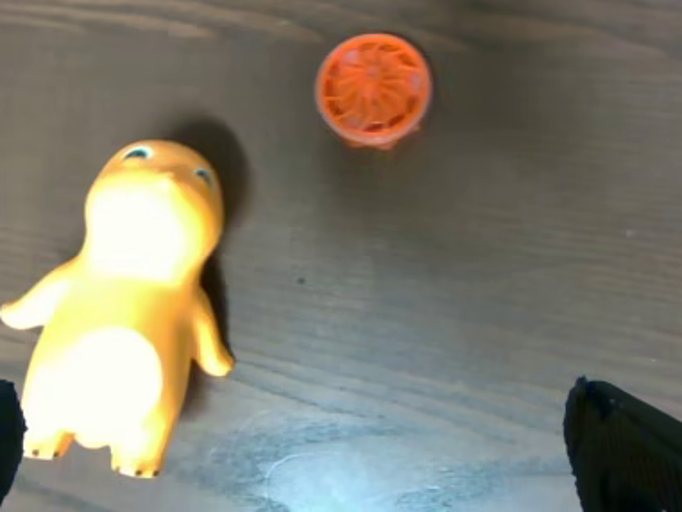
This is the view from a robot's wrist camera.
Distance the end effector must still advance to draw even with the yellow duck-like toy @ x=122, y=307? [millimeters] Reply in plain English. The yellow duck-like toy @ x=122, y=307 lies ahead of the gripper tips, along the gripper axis, by 122 mm.
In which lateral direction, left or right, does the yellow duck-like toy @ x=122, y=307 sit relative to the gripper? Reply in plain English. From the hand's current position, the yellow duck-like toy @ x=122, y=307 is to the left.
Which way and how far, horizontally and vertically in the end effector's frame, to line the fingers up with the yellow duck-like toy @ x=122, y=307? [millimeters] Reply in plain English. To center the yellow duck-like toy @ x=122, y=307 on the tool axis, the gripper moves 66 mm left and 67 mm down.
